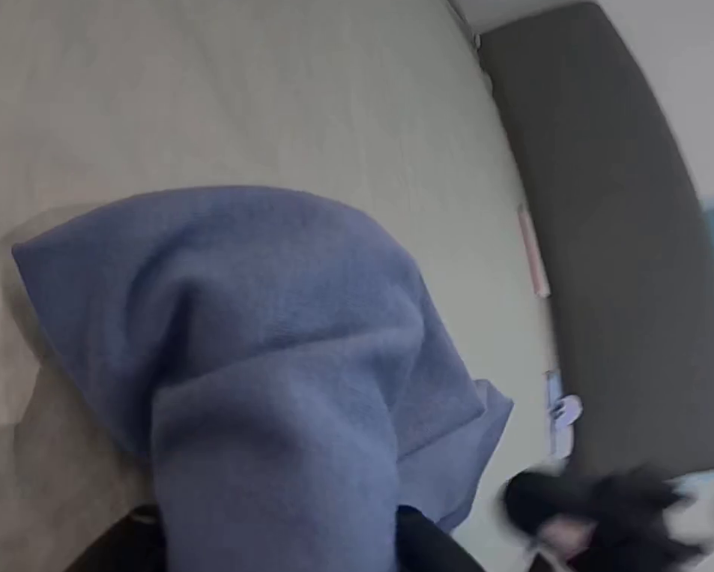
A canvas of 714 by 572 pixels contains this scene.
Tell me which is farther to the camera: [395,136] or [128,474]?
[395,136]

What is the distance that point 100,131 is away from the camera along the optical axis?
0.09 meters

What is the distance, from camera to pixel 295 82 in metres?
0.19

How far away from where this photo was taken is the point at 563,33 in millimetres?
1202

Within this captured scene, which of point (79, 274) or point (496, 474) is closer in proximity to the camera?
point (79, 274)

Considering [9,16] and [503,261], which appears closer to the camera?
[9,16]

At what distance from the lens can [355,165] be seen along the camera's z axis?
0.22 meters

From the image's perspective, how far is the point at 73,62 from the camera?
0.09m

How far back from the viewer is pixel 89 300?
7.2cm

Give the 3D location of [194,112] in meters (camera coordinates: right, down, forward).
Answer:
(-0.051, -0.058, 0.125)

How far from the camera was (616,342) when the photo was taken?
0.97 meters

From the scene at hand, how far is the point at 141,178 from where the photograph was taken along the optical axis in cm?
10.3

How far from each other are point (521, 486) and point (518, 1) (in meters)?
1.64

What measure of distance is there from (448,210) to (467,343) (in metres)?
0.12

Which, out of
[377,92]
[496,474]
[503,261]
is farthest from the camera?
[503,261]

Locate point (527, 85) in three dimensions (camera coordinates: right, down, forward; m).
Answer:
(0.573, -0.646, 1.242)

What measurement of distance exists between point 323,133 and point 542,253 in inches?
41.98

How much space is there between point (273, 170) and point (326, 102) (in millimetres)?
76

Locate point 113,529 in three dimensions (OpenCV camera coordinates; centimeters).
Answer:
(-5.0, 5.2, 7.0)

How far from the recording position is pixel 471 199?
47.3 cm

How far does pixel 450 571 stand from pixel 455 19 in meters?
1.26

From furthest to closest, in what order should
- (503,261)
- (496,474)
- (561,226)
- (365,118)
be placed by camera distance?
(561,226) > (503,261) > (496,474) > (365,118)

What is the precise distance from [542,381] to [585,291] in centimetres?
44.7
